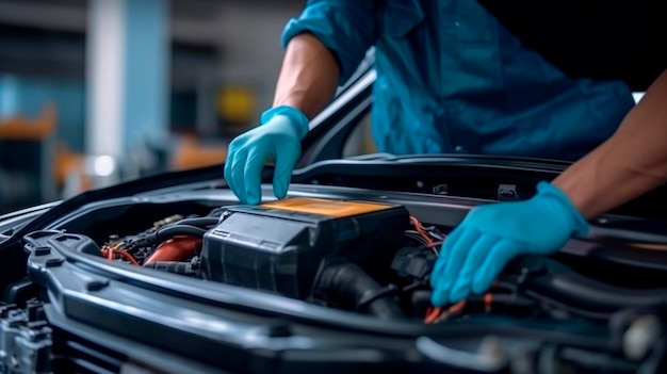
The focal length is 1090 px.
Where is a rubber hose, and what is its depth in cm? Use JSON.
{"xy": [357, 290], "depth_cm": 126.0}
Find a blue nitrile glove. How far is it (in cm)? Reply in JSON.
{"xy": [502, 241], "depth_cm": 125.2}
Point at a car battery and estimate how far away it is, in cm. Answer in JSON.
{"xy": [299, 242], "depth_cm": 127.9}
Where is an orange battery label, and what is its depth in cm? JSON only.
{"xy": [326, 207], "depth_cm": 139.7}
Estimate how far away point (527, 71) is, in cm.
178.2
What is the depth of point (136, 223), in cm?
174.3
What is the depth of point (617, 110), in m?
1.78
